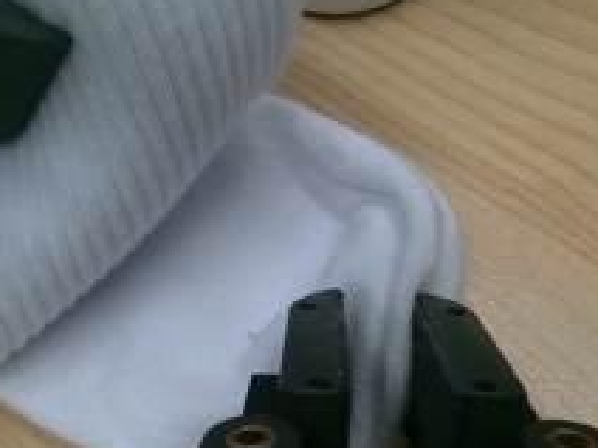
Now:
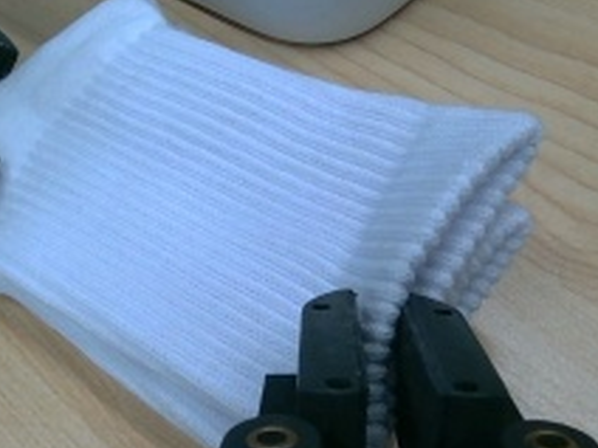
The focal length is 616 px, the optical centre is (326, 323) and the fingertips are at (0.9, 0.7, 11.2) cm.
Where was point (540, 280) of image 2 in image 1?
[594, 276]
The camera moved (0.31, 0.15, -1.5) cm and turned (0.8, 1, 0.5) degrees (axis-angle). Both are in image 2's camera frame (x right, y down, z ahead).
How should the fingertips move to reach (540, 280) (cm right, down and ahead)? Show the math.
Match in image 1: (594, 276)
Lens distortion: small
With the camera's turn undone = (594, 276) rotated by (-0.8, -1, -0.5) degrees = (581, 283)
Disparity in x = 581 − 540 = 41 px
Pixels from centre = 581 − 326 = 255 px
Depth = (focal length × move right − pixels from centre × move ahead) ÷ disparity = (616 × 0.31 − 255 × (-1.5)) ÷ 41 = (190.96 − (-382.5)) ÷ 41 = 573.46 ÷ 41 = 14.0 cm
Right of the camera = (x − centre x) × depth ÷ focal length = (540 − 326) × 14.0 ÷ 616 = 4.9 cm
Down from the camera = (y − centre y) × depth ÷ focal length = (280 − 323) × 14.0 ÷ 616 = -1.0 cm
From the fingertips = (right, down, depth) − fingertips = (4.9, -1.0, 14.0) − (0.9, 0.7, 11.2) = (4.0, -1.7, 2.8) cm
Between the fingers? no
